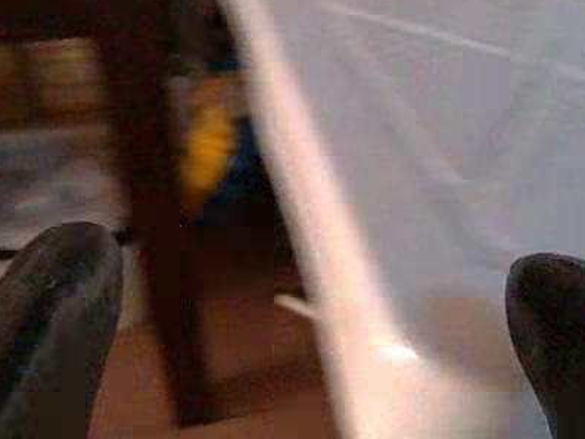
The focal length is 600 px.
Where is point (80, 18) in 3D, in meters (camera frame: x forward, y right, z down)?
(0.469, -0.168, -0.159)

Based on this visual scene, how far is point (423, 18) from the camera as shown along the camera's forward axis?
0.255 metres

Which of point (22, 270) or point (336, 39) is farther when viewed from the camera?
point (336, 39)

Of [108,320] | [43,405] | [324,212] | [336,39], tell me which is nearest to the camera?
[43,405]

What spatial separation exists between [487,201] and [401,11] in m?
0.137

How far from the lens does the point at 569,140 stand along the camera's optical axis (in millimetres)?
179

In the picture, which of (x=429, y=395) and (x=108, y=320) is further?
(x=429, y=395)

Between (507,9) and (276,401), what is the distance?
2.570ft

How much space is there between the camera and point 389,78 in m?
0.211

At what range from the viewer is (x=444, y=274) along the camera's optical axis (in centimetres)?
13.3

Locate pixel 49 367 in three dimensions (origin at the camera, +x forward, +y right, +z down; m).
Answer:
(0.070, -0.029, 0.018)

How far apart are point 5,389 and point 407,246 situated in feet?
0.325

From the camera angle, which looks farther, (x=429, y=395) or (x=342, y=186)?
(x=342, y=186)

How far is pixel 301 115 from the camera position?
194 mm

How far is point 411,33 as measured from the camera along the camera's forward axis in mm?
242

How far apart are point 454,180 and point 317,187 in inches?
1.46

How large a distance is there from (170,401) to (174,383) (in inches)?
1.63

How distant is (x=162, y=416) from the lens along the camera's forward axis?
0.921 meters

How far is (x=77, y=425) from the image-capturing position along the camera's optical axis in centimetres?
8.0

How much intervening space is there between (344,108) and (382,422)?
0.105 meters

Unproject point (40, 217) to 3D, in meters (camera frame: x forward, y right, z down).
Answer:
(0.880, -0.375, -0.003)

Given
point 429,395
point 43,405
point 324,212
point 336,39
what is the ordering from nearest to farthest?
point 43,405 → point 429,395 → point 324,212 → point 336,39

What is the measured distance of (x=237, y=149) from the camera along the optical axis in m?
0.877
